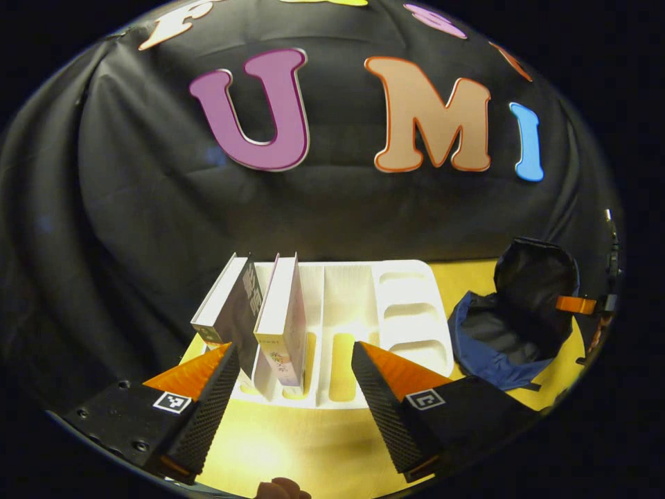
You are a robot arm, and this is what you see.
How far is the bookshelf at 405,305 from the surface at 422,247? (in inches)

12.2 inches

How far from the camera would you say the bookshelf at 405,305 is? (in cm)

32.3 centimetres

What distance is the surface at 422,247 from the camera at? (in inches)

23.0 inches

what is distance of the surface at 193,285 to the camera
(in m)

0.582 metres

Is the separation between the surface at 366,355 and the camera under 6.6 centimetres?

no

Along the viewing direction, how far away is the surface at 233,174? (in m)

0.453 metres

